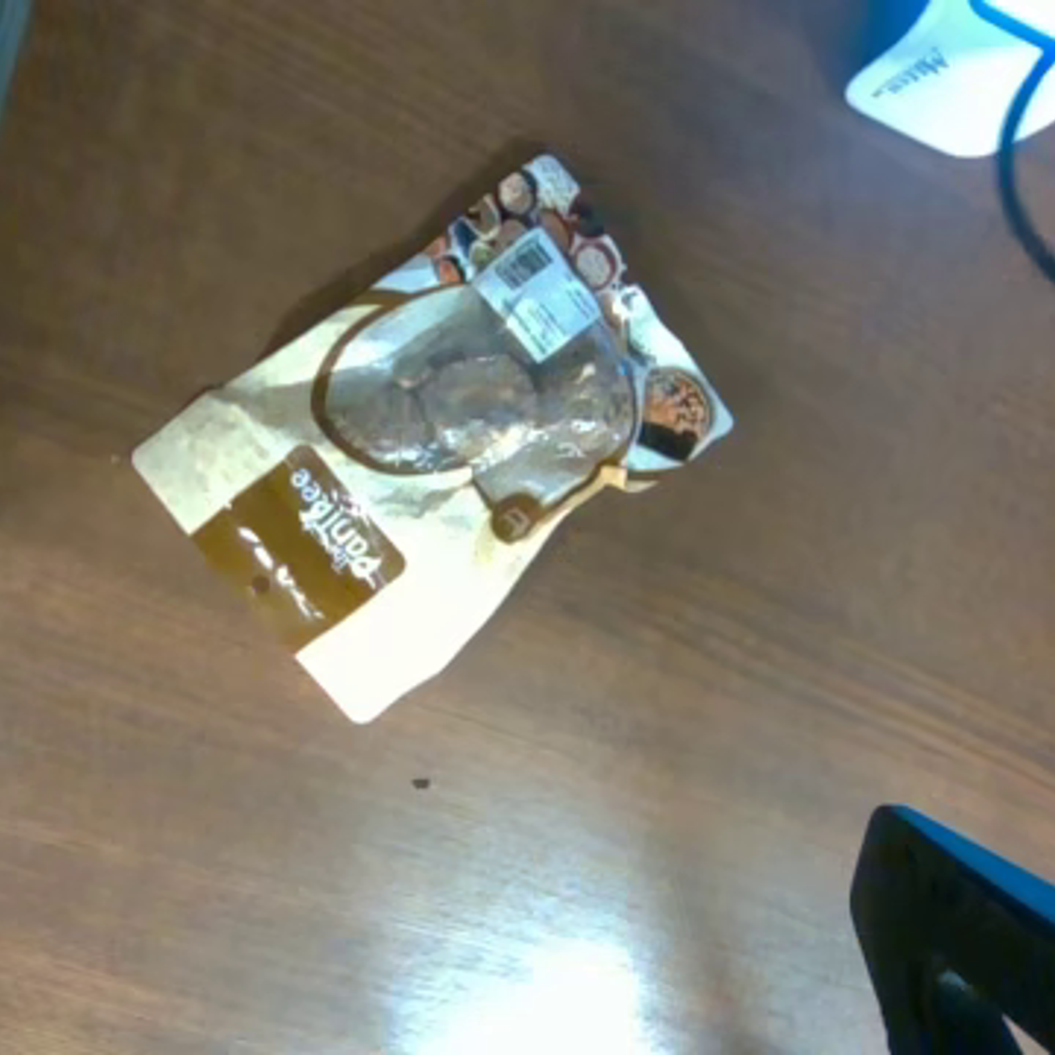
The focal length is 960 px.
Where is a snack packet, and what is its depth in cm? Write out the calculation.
Pixel: (370, 479)
Endpoints: (243, 590), (643, 298)
Size in the image = sqrt((643 - 243)**2 + (590 - 298)**2) = 495 px
Actual size ~ 22.2 cm
Depth = focal length * actual size / size in the image = 960 * 22.2 / 495 = 43.1 cm
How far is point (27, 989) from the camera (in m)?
0.425
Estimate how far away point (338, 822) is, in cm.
44.7
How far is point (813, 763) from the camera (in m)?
0.495
